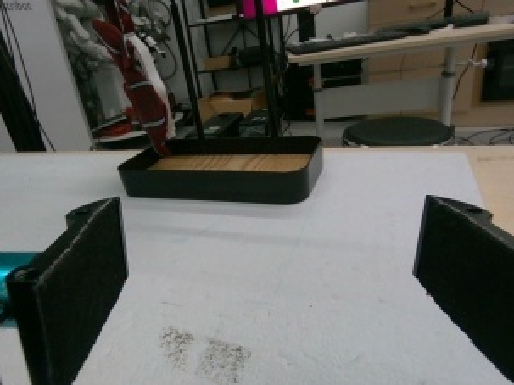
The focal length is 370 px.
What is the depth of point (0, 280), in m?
0.07
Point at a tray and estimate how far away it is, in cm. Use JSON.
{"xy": [206, 173], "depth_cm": 33.3}
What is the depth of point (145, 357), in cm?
18.9
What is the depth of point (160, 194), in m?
0.36
